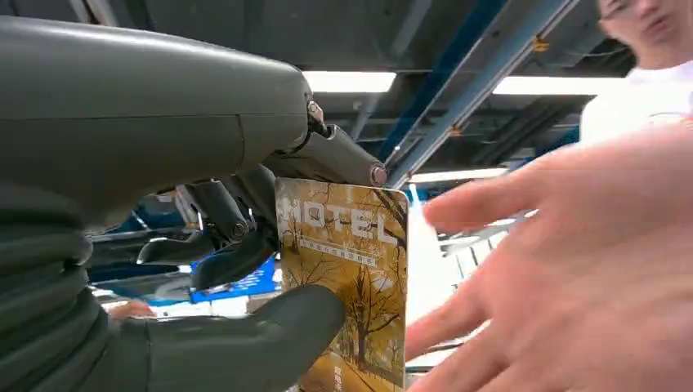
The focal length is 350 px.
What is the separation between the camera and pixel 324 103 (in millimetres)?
3370

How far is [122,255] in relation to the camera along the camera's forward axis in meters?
5.596

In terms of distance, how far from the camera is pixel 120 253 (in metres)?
5.582
